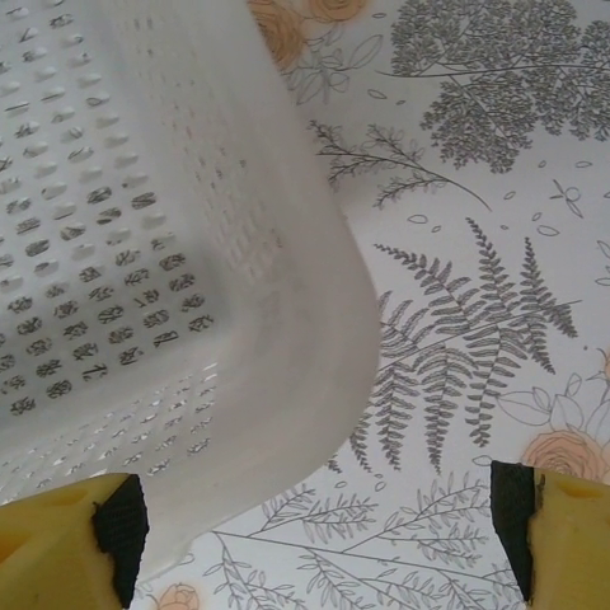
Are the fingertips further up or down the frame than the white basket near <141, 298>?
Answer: Down.
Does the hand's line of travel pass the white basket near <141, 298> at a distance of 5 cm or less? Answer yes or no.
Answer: No.
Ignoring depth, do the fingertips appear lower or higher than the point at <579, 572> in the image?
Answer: Higher.
